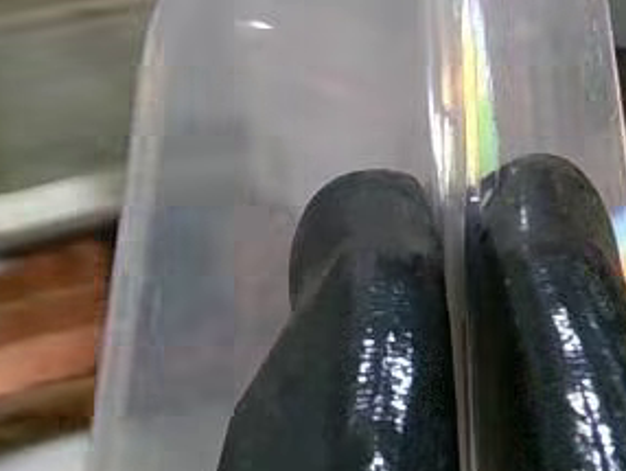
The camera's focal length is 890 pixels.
Figure out whether the spot at (462, 217) or the spot at (585, 314) is nearer the camera.

the spot at (585, 314)

Distance of the spot at (526, 161) from the lens?

84 mm

How far does the spot at (484, 167) sit from the spot at (287, 369)?

35 mm

Is the spot at (543, 316) farther from the camera than the spot at (16, 397), or is it the other way around?

the spot at (16, 397)

Give me the depth of the spot at (484, 167).

90 mm

Say the depth of the spot at (287, 369).

67 mm

